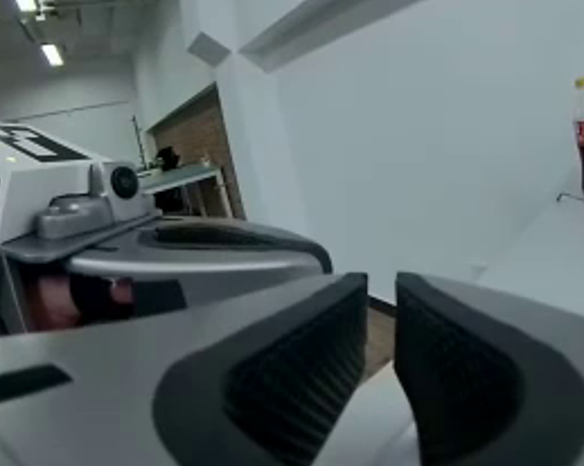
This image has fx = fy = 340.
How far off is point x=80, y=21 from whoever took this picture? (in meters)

4.18 m.

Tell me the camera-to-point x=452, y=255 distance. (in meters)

1.22 m.

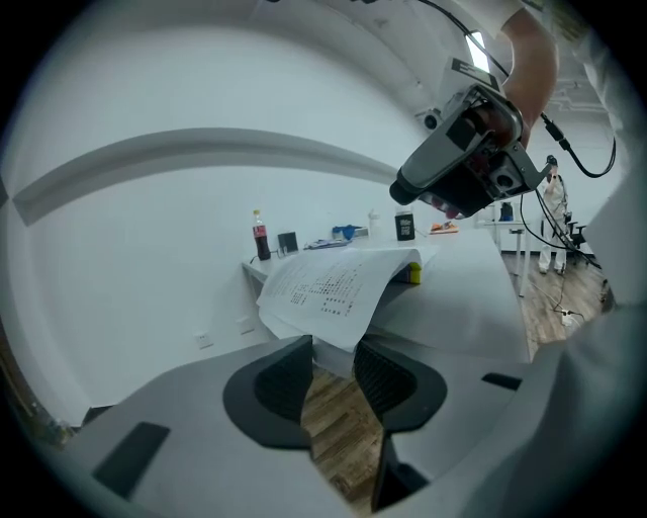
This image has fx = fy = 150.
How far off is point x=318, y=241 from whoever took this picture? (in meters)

1.08 m.

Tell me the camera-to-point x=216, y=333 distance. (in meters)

0.74 m.

